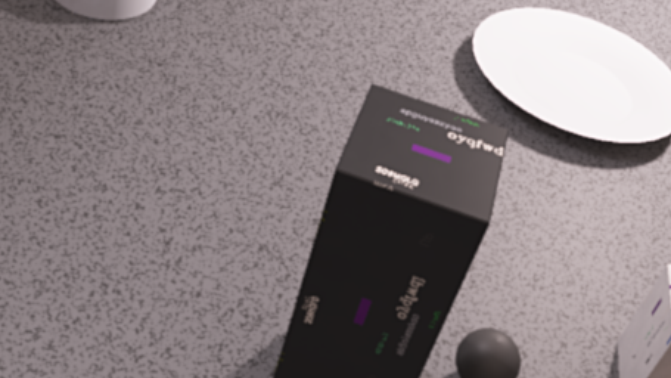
ok so the plate at (580, 74) and the ball at (488, 361), which one is further away from the camera in this shot
Looks like the plate.
ok so point (533, 70) and point (440, 226), which one is further away from the camera in this shot
Looks like point (533, 70).
ok so point (667, 366) and point (367, 338), which one is further away from the camera in this shot
Looks like point (667, 366).
ok so point (549, 102) and point (418, 343), which one is further away from the camera in this shot
Looks like point (549, 102).
